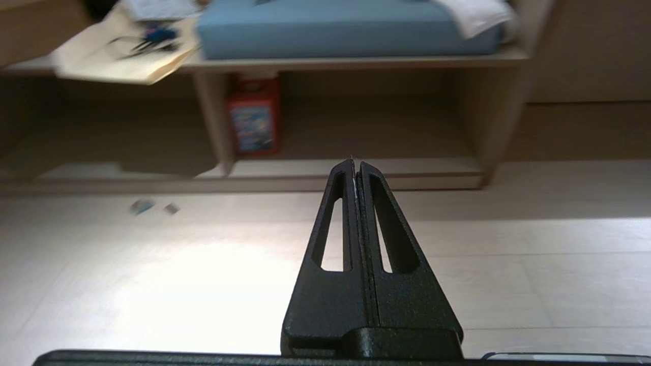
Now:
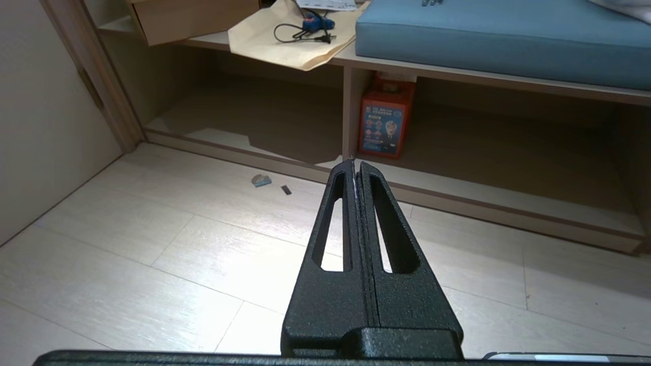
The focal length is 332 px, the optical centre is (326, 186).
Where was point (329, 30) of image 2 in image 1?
[175, 39]
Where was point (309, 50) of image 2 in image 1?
[153, 61]
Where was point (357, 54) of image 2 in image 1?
[206, 58]
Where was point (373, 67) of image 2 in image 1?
[224, 69]
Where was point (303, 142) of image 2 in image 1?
[179, 156]
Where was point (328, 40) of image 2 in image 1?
[174, 49]
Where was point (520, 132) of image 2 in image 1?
[379, 108]
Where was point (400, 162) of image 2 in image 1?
[280, 155]
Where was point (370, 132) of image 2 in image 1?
[243, 133]
